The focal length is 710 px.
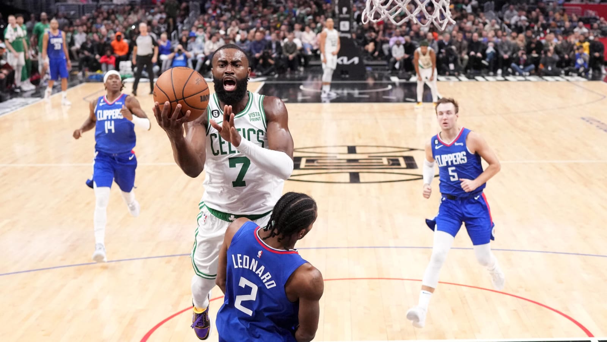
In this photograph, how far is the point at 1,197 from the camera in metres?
8.89

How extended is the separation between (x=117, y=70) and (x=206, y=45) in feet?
8.96

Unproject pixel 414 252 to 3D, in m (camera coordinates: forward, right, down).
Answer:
(6.84, 1.07, 0.78)

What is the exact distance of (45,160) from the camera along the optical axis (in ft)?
35.4

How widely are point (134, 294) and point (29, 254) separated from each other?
1.65 metres

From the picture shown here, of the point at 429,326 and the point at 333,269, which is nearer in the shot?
the point at 429,326

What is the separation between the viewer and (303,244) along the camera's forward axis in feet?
23.4

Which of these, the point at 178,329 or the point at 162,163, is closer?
the point at 178,329

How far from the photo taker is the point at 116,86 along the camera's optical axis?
6961mm

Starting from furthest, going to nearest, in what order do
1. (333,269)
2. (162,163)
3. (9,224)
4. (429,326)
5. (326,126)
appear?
(326,126) > (162,163) > (9,224) > (333,269) > (429,326)

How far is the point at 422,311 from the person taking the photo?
508cm

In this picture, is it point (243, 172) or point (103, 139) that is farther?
point (103, 139)

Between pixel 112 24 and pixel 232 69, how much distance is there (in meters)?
20.8

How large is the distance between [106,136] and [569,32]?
19.6 m

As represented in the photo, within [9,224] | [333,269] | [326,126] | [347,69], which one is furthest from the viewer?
[347,69]

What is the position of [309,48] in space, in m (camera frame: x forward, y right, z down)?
(22.56, 0.20, -3.91)

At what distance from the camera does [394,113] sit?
14.7m

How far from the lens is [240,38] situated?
71.7 feet

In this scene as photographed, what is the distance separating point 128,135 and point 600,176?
637 centimetres

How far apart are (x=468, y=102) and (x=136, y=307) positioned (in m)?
11.7

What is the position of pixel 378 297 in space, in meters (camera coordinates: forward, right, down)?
(5.80, 0.62, 1.04)

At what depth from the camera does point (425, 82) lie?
19.5 metres

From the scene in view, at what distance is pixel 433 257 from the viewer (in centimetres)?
524
